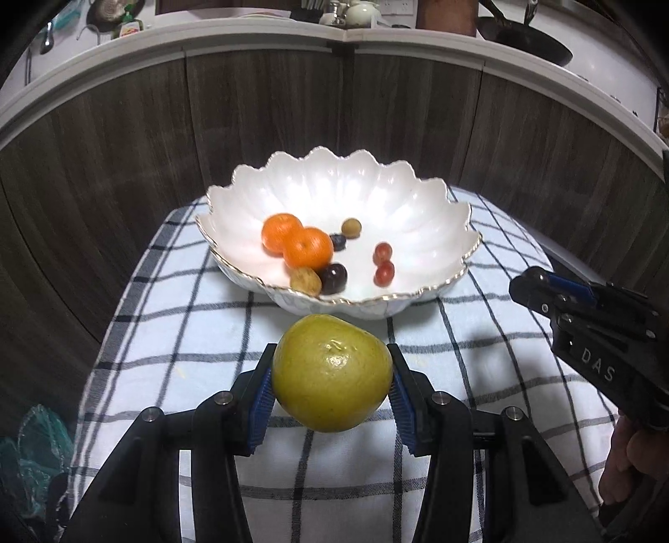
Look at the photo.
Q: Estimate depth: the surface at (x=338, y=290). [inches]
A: 8.8
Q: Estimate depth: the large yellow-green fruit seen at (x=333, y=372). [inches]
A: 3.2
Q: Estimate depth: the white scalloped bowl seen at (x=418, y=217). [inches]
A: 12.0
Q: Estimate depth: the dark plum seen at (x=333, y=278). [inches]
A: 8.6
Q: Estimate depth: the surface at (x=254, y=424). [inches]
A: 2.6
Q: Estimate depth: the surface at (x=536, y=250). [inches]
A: 11.9
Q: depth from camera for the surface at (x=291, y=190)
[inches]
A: 12.9
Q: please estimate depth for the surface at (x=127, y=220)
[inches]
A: 14.4
